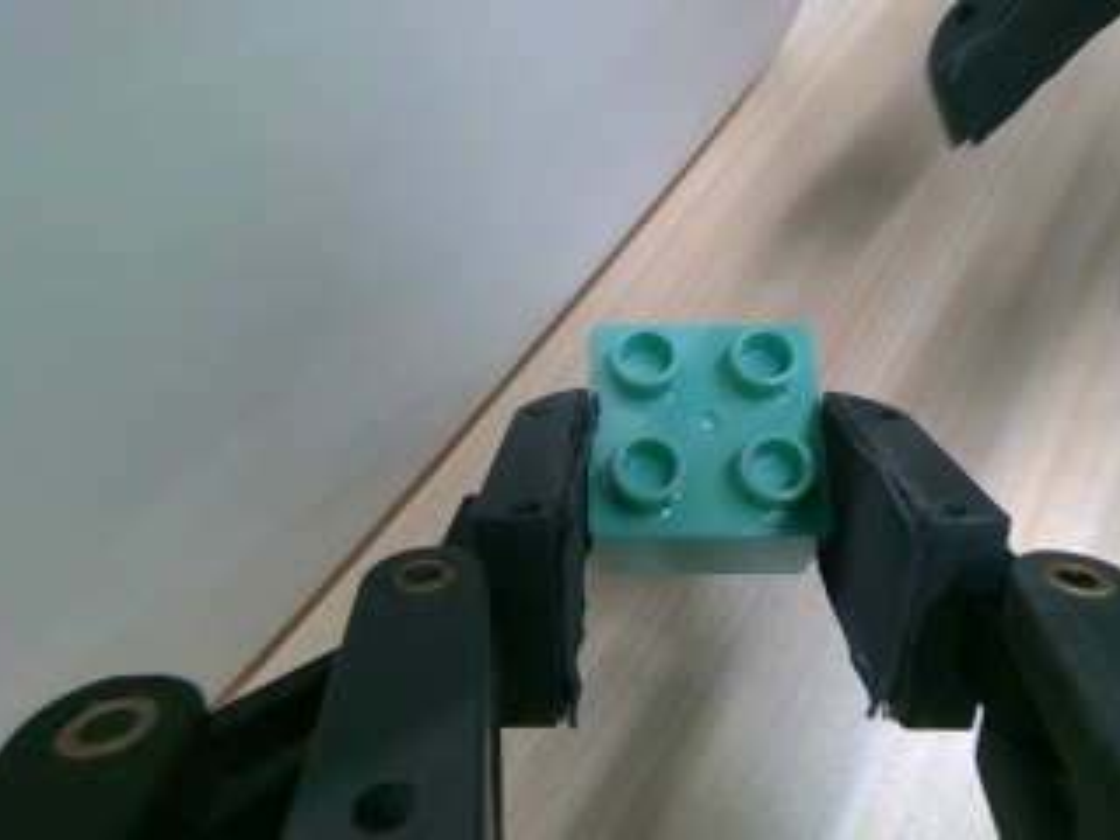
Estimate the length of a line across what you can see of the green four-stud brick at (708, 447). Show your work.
Real size ≈ 3.0 cm
Edge pixels: (708, 327), (708, 572)
Size in pixels = 572 - 327 = 245 px
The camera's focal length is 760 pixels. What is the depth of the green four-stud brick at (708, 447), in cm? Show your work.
Depth = focal length · real size / size in pixels = 760 · 3.0 / 245 = 9.3 cm
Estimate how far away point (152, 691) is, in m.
0.057
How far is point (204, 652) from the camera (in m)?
0.099
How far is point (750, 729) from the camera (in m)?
0.125
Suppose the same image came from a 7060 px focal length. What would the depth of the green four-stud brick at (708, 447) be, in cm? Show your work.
Depth = focal length · real size / size in pixels = 7060 · 3.0 / 245 = 86.4 cm
